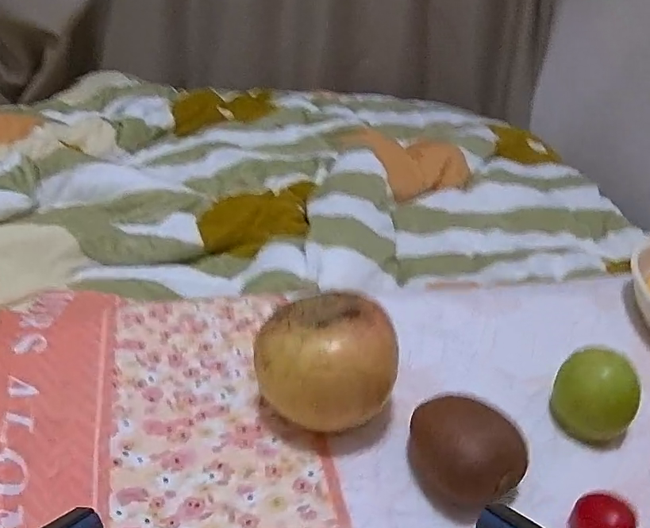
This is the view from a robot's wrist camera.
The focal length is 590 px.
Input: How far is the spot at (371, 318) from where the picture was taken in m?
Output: ~0.282 m
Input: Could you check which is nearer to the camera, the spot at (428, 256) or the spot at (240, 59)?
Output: the spot at (428, 256)
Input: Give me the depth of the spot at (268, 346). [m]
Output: ~0.276 m
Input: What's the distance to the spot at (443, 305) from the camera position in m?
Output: ~0.402 m
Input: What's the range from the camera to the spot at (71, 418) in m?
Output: ~0.278 m
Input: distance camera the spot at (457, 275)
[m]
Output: ~0.775 m
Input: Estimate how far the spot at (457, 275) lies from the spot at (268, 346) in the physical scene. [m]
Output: ~0.539 m
